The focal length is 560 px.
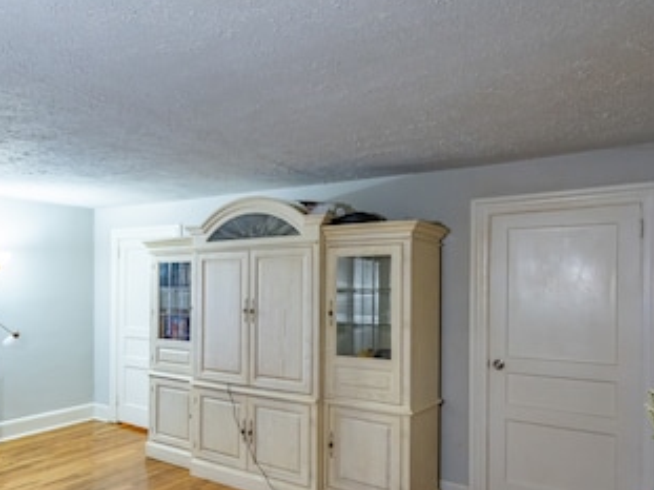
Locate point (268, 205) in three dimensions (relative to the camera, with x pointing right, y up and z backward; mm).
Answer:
(-432, 264, -3858)

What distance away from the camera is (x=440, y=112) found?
268cm

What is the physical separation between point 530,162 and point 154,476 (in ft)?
10.9

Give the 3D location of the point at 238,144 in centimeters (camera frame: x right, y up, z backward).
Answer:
(-50, 54, -306)

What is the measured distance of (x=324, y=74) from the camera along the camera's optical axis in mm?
2144

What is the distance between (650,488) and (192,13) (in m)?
3.35

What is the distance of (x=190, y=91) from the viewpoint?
2.22 metres

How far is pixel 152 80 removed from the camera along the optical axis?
2081 millimetres

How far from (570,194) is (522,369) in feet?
3.49

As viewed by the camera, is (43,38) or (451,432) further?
(451,432)

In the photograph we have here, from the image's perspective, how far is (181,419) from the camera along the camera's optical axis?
166 inches

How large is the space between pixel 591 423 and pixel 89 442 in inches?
151

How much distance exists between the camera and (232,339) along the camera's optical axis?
3.93 m

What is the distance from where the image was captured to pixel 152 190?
4.48 metres

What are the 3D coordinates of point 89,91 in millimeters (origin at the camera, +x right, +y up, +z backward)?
(-955, 611, -2147)

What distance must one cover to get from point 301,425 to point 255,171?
1725 millimetres

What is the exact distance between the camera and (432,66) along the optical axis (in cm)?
212

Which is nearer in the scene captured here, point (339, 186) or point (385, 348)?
point (385, 348)

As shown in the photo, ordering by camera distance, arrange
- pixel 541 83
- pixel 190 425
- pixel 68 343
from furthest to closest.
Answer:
pixel 68 343
pixel 190 425
pixel 541 83

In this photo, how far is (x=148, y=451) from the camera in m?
4.29

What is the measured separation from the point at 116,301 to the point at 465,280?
3.38 meters

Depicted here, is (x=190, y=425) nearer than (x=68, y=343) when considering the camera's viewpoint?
Yes

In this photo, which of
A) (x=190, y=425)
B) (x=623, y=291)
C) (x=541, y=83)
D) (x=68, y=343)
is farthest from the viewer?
(x=68, y=343)
